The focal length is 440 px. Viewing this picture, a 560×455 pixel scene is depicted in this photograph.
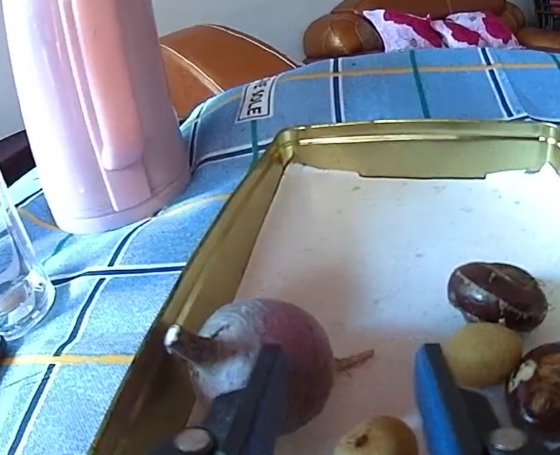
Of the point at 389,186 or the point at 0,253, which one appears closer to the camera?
the point at 0,253

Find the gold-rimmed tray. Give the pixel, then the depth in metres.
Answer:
[247, 201], 0.242 metres

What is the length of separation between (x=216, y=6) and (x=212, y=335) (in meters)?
2.529

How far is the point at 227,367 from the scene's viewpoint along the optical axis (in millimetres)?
129

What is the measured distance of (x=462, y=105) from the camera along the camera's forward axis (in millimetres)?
362

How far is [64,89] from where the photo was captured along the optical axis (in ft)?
0.908

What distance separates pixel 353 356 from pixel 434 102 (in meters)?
0.279

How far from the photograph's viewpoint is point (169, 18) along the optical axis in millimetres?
2181

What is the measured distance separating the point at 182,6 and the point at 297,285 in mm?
2402

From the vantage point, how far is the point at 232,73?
1.201 metres

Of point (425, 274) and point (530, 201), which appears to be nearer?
point (425, 274)

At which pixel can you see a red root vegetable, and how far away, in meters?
(304,354), 0.135 meters

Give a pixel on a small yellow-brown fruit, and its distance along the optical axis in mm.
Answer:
(376, 453), 113 mm

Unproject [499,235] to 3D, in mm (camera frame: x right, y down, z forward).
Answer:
(125, 4, 229)

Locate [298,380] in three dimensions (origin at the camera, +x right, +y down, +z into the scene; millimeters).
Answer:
(5, 48, 132)

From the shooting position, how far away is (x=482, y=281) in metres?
0.157

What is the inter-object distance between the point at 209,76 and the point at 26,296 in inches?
41.54

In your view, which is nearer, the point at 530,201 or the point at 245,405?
the point at 245,405

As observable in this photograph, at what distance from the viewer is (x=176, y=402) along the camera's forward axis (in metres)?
0.153

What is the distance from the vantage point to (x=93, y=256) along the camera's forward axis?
0.298 metres
